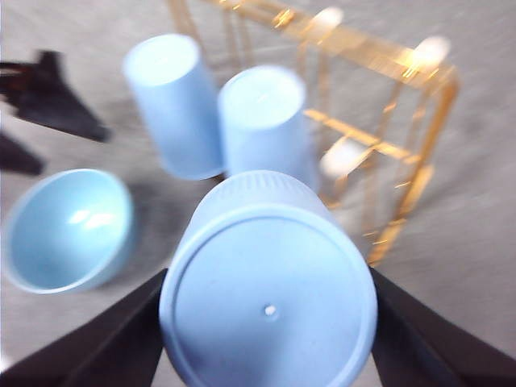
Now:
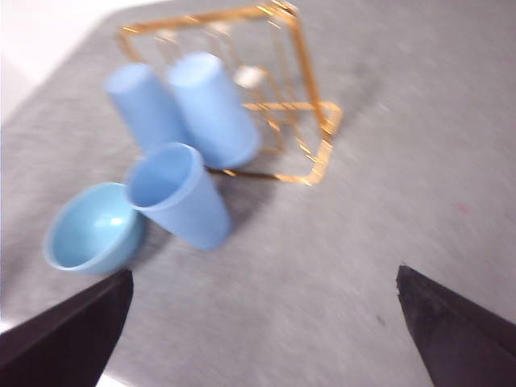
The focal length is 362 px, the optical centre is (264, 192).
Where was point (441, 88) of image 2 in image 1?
out of view
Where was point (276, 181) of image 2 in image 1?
hidden
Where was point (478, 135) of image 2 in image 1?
out of view
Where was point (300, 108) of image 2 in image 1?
[379, 148]
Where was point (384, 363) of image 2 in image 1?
out of view
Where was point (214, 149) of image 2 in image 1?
hidden
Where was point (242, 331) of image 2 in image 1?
out of view
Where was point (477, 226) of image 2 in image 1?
out of view
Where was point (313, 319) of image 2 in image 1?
out of view
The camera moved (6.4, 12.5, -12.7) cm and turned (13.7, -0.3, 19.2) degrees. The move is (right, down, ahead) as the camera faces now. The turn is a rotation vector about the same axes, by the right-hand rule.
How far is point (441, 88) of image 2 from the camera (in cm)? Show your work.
In image 1: out of view, so can't triangulate
Depth ~ 44.2 cm
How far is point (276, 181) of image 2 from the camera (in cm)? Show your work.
In image 1: hidden, so can't triangulate
Depth ~ 44.8 cm
